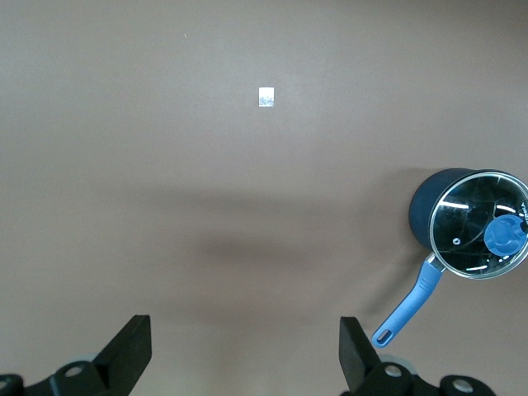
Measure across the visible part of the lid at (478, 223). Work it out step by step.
Actual size: about 16.7 cm
Edge pixels: (478, 172), (478, 277)
Apparent size = 277 - 172 = 105 px
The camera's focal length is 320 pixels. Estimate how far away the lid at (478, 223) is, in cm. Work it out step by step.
Distance = focal length * actual size / apparent size = 320 * 16.7 / 105 = 50.9 cm
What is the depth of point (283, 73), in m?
0.523
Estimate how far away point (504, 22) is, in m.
0.512
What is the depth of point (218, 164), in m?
0.550
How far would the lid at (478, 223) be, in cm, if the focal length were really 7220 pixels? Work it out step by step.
Distance = focal length * actual size / apparent size = 7220 * 16.7 / 105 = 1148.3 cm
